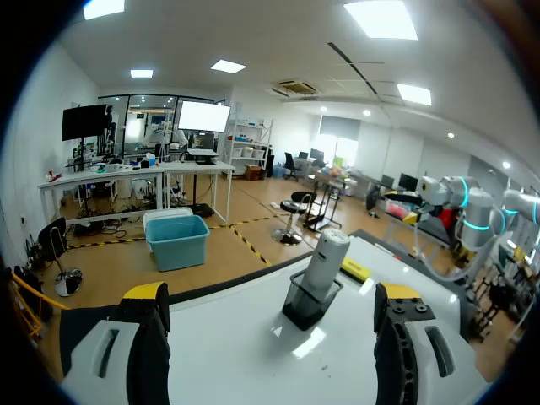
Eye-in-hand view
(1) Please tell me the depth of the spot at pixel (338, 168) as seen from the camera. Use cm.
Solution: The spot at pixel (338, 168) sits about 222.9 centimetres away.
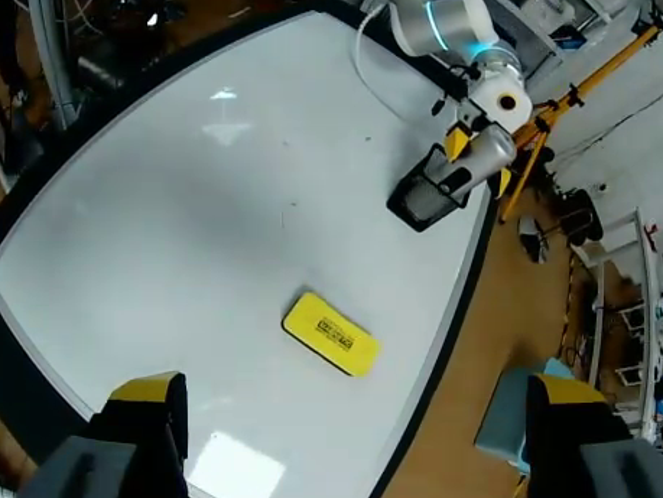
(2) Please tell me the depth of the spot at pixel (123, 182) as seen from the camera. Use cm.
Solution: The spot at pixel (123, 182) sits about 32.6 centimetres away.
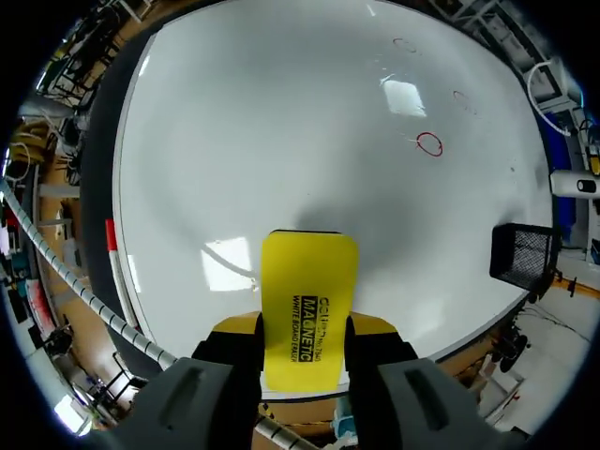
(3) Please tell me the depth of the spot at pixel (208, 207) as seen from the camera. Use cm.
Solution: The spot at pixel (208, 207) sits about 15.7 centimetres away.
